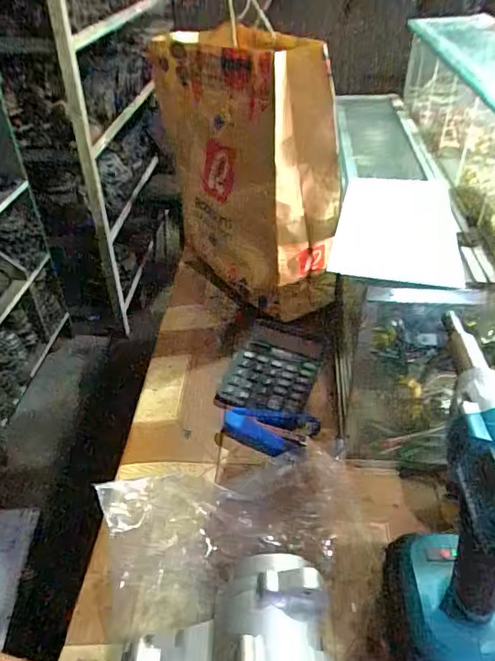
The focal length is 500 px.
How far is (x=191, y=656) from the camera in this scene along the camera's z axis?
1.305 feet

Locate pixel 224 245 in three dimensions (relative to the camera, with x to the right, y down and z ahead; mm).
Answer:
(-39, -143, 848)

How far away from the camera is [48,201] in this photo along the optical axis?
6.103 feet

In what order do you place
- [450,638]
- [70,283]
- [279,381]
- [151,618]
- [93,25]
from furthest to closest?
[70,283] → [93,25] → [279,381] → [151,618] → [450,638]

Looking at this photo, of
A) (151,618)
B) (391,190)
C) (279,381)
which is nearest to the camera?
(151,618)

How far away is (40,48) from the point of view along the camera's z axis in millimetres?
1538

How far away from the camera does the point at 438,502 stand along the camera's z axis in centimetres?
57.5

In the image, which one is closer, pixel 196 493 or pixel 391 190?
pixel 196 493

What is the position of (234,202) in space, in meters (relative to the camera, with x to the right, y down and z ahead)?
(-0.021, -0.202, 0.800)

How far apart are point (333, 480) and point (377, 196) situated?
1.175ft

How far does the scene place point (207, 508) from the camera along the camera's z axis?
19.91 inches

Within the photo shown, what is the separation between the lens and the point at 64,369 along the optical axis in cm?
199.2

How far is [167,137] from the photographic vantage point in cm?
222.1

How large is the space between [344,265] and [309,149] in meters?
0.180

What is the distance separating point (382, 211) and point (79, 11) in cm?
156.9

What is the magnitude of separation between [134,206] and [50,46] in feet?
3.340

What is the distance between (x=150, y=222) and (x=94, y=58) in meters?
0.743

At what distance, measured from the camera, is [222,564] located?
0.491 metres

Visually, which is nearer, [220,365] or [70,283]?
[220,365]

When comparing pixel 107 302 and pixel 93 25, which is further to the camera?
pixel 107 302

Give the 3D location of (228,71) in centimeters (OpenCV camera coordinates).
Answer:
(-2.8, -38.1, 74.4)

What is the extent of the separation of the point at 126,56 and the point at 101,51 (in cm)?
19.9

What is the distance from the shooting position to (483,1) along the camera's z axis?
0.854 m
